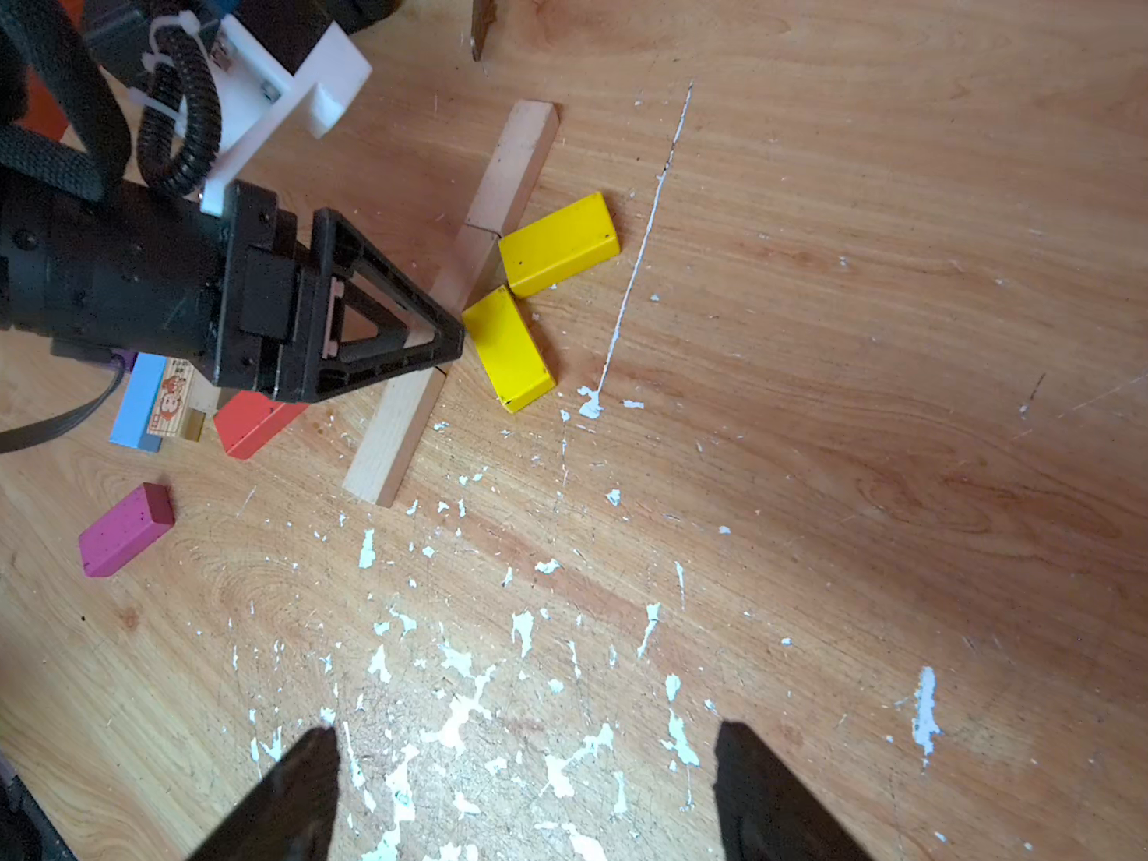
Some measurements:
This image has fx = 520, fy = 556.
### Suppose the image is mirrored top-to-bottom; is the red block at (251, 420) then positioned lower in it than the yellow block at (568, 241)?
No

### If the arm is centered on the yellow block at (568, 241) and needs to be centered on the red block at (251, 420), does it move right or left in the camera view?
Left

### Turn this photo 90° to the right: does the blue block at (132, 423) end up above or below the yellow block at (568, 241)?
Above

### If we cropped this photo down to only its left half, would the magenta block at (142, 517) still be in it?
Yes

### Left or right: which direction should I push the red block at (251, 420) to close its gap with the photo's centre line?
Right

